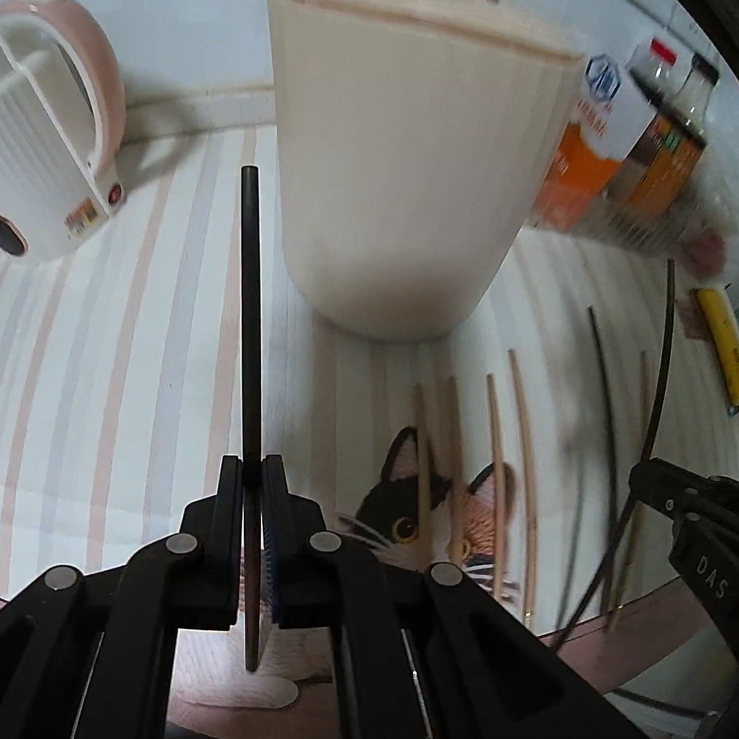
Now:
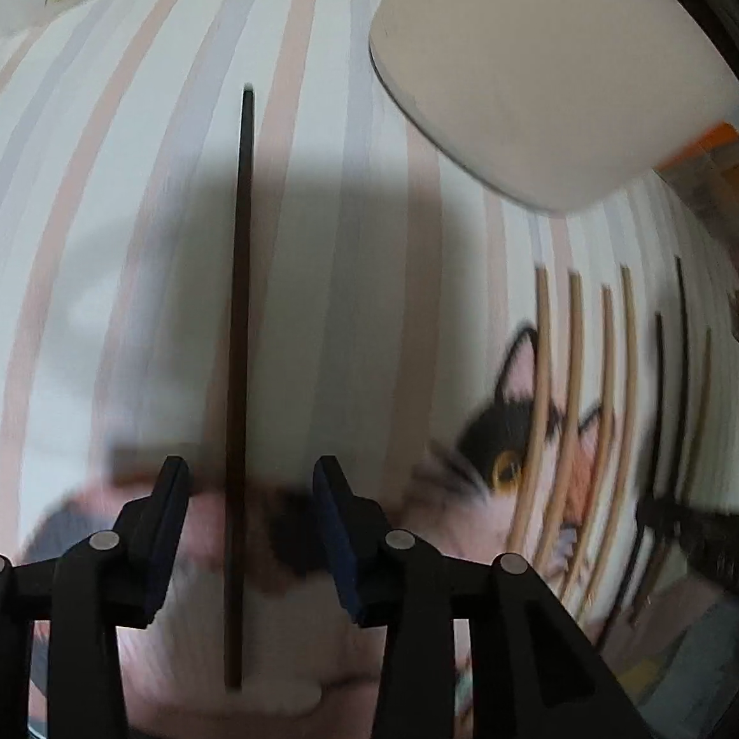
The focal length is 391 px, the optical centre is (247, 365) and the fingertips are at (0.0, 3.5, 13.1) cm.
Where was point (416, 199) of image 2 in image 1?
[319, 368]
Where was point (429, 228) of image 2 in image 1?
[327, 389]
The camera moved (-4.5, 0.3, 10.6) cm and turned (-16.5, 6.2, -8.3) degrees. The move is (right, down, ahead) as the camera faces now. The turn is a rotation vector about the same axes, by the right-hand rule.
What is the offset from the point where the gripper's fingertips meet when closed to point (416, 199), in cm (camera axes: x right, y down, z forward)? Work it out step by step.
In image 1: (319, 368)
Lens distortion: too large to triangulate
Estimated depth ≈ 13.7 cm
Right of the camera ≈ 6.8 cm
Down from the camera ≈ -6.7 cm
Offset = (right, down, depth) - fingertips = (6.8, -6.7, 13.7) - (0.0, 3.5, 13.1) = (6.8, -10.2, 0.6) cm
If I closed now, would that point be between the fingertips? no
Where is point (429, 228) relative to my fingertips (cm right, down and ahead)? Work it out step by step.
In image 1: (327, 389)
Lens distortion: too large to triangulate
Estimated depth ≈ 13.6 cm
Right of the camera ≈ 7.2 cm
Down from the camera ≈ -5.4 cm
Offset = (right, down, depth) - fingertips = (7.2, -5.4, 13.6) - (0.0, 3.5, 13.1) = (7.2, -8.9, 0.5) cm
If I closed now, would that point be between the fingertips? no
